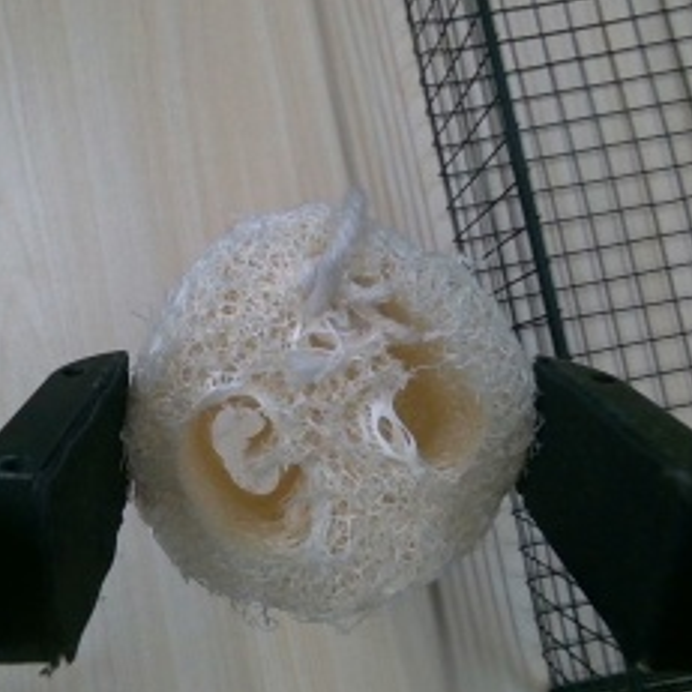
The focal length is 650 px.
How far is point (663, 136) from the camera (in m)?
0.26
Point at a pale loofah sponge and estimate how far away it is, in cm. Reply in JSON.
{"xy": [328, 435], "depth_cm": 8.0}
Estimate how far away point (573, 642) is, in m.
0.24
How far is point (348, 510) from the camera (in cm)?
8.1
